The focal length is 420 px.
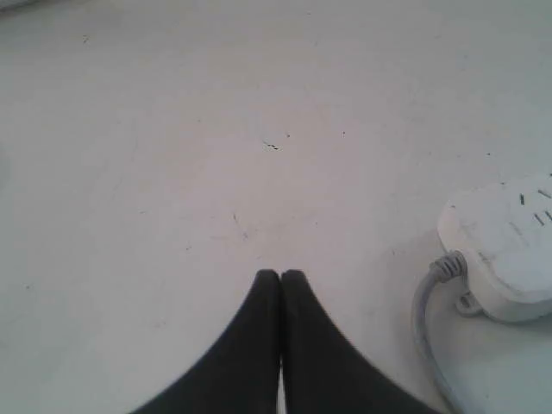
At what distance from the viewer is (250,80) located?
0.37 metres

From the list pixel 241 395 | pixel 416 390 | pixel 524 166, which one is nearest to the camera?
pixel 241 395

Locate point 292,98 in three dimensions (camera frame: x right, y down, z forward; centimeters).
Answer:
(1.5, -7.3, 34.9)

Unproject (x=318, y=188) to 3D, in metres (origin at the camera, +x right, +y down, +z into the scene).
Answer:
(0.030, 0.000, 0.284)

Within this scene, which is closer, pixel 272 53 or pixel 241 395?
pixel 241 395

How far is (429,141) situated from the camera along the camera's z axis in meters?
0.30

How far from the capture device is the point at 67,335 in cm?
23.2

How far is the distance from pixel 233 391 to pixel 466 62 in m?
0.37

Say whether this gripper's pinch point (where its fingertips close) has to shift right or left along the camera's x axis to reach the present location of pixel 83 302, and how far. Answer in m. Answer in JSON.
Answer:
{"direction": "left", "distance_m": 0.111}

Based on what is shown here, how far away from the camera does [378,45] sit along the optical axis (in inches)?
15.26

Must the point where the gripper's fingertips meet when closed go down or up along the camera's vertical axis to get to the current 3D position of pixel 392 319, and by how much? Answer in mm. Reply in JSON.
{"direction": "down", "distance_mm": 37}

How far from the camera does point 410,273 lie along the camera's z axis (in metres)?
0.24

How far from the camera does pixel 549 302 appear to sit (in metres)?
0.19

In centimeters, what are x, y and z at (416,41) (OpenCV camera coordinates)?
(12.8, -13.2, 38.7)

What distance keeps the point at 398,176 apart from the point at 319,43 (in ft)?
0.57

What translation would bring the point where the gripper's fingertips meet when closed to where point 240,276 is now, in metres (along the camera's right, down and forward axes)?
(-0.022, 0.020, 0.127)

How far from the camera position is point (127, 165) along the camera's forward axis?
12.32 inches

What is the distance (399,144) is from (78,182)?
231mm

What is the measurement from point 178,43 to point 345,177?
0.772 feet

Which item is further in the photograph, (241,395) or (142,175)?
(142,175)

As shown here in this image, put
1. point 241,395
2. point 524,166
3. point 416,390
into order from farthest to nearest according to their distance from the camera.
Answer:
1. point 524,166
2. point 416,390
3. point 241,395

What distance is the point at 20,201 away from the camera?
29.8 cm

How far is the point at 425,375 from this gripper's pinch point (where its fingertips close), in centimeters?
12.1

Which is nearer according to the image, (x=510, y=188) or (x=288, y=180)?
(x=510, y=188)

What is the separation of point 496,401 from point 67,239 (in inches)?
9.94

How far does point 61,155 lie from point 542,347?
33.0cm

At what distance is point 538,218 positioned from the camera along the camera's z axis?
0.21 meters
